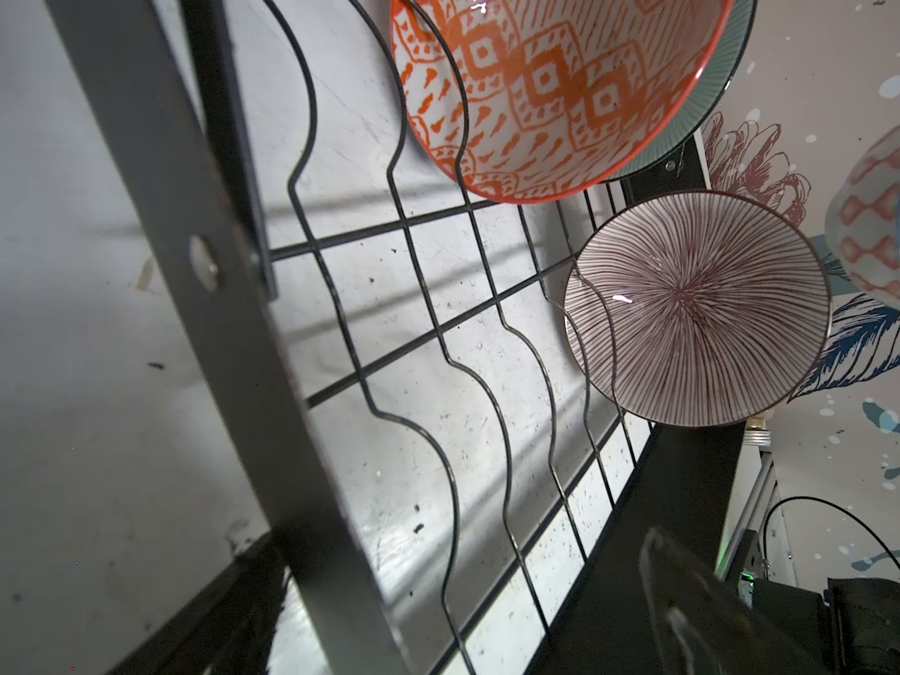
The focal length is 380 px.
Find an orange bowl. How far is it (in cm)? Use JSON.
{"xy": [578, 74], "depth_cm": 16.3}
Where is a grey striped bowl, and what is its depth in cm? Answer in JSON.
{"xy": [706, 275], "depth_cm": 19.7}
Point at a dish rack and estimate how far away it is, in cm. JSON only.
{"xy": [439, 498], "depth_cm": 15.2}
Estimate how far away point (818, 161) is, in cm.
53.5
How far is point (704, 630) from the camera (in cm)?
7.2
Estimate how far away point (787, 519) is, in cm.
61.1
